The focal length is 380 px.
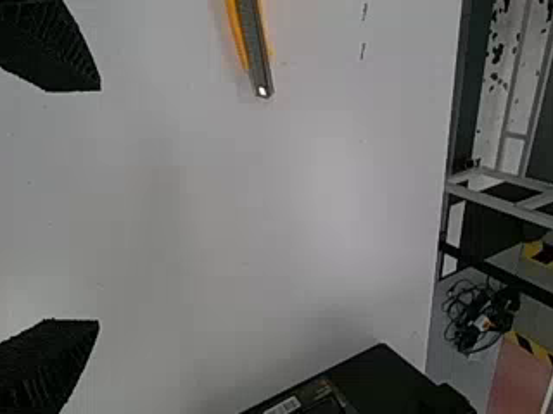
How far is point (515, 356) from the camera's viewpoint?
2783 millimetres

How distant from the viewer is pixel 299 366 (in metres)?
0.518

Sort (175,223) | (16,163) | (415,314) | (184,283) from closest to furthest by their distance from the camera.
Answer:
(16,163) → (175,223) → (184,283) → (415,314)

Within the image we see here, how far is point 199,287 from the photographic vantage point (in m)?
0.394

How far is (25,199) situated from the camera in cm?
28.2

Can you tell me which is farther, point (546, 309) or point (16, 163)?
point (546, 309)

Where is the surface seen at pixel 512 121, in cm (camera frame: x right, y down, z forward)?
(109.0, -39.9, 183.3)

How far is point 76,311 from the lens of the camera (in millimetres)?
335

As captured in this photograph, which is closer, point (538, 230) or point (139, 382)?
point (139, 382)

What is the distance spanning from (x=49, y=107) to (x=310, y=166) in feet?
0.834

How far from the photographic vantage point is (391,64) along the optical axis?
417mm

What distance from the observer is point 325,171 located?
16.69 inches

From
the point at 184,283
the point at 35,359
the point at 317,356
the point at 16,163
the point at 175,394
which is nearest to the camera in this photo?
the point at 35,359

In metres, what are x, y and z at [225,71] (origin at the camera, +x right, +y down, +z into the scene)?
(-0.046, -0.121, 0.329)

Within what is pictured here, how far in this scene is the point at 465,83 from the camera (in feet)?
5.195

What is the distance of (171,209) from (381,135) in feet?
0.834

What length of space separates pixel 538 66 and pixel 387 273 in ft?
5.790

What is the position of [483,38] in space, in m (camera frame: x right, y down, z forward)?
(0.808, -0.665, 1.539)

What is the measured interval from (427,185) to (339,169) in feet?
0.502

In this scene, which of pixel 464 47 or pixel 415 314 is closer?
pixel 415 314

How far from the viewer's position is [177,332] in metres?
0.399

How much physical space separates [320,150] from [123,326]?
0.902ft

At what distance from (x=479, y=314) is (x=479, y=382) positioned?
0.759 meters
